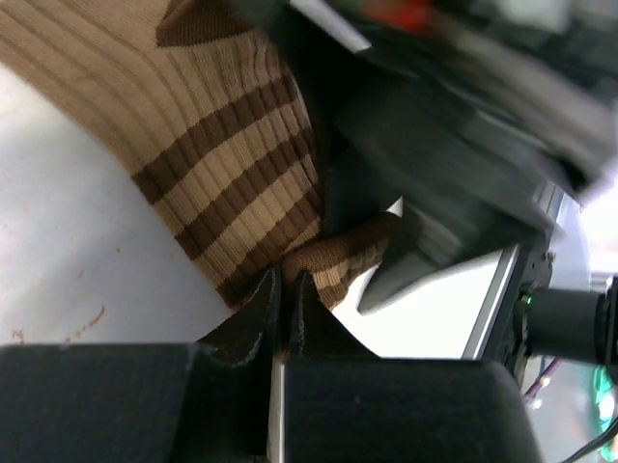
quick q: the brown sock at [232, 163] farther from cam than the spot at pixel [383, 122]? Yes.
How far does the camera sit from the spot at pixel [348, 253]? 156 mm.
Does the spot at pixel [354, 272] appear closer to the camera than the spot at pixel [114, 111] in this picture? No.
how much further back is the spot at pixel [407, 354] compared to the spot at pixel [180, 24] 108 mm.
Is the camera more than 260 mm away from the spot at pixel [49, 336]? No.
